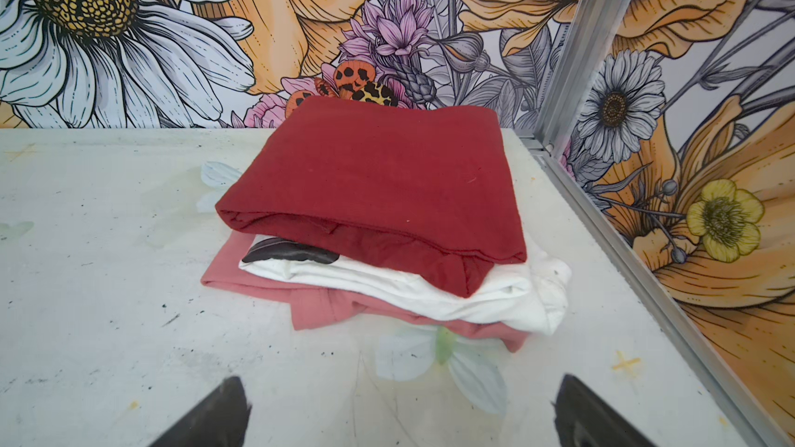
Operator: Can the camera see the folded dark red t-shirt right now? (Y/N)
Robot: Y
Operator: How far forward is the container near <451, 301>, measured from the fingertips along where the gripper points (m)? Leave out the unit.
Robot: can't see any container
